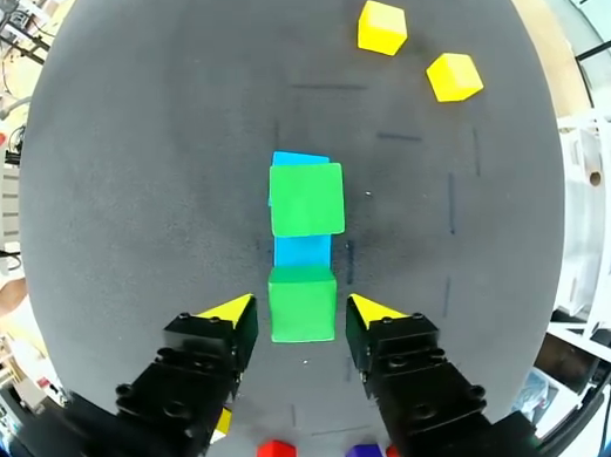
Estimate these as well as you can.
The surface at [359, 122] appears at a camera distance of 0.155 meters.
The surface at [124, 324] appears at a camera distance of 0.162 meters.
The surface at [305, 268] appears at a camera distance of 0.116 meters.
